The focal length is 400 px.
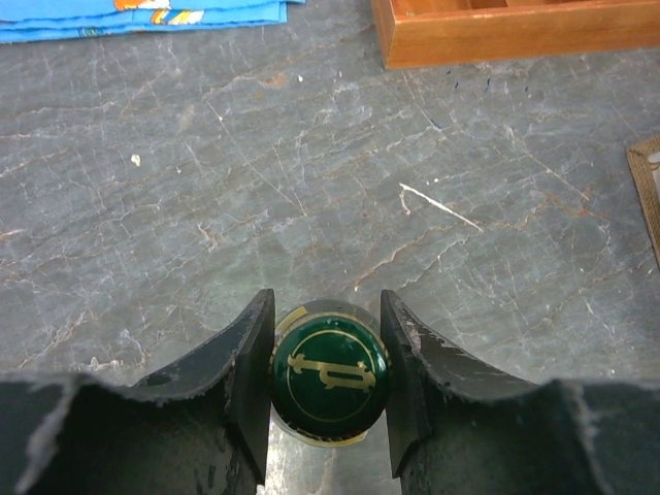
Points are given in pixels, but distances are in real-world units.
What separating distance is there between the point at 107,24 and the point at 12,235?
188 millimetres

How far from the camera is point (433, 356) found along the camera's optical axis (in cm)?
8.8

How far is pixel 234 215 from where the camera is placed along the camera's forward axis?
0.959 ft

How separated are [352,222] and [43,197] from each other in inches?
8.95

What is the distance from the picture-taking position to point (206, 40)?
338 millimetres

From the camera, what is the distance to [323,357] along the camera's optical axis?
10.2cm

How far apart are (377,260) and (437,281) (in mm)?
44

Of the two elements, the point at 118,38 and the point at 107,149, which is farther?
the point at 118,38

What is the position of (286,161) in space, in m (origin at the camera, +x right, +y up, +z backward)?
(-0.038, 0.065, -0.306)

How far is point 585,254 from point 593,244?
0.034 feet

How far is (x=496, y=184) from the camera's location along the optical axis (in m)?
0.305

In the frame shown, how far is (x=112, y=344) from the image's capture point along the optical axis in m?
0.263

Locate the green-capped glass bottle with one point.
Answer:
[330, 373]

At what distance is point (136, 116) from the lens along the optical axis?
315 millimetres

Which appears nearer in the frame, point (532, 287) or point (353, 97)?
point (532, 287)

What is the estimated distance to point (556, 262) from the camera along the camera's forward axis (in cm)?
28.8

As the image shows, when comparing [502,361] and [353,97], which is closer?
[502,361]

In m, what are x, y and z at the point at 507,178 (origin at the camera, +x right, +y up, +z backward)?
(0.131, 0.052, -0.307)
